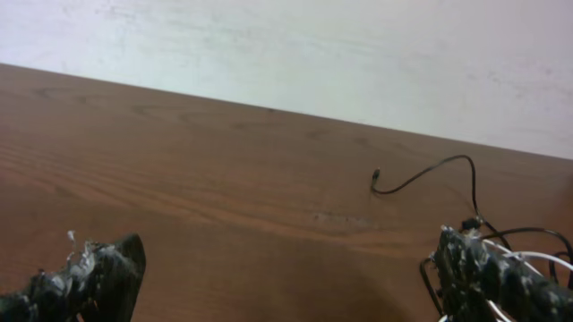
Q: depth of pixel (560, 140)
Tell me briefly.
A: About 58.7 cm.
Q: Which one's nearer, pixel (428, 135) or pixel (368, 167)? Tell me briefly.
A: Pixel (368, 167), by the look of it.
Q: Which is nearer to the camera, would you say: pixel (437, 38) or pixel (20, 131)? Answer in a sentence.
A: It looks like pixel (20, 131) is nearer.
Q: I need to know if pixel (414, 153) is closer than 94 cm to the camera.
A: Yep
